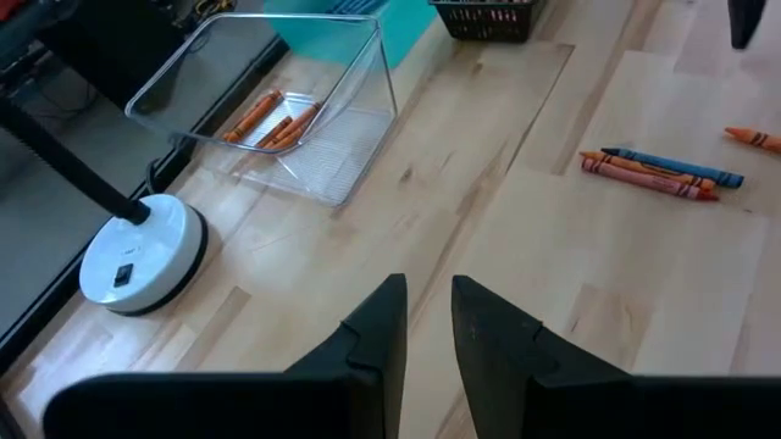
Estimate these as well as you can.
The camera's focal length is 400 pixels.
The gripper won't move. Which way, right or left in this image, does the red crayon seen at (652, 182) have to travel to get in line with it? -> Left.
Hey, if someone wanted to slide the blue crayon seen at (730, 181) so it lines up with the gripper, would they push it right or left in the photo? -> Left.
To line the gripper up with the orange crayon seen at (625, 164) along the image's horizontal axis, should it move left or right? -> Right.
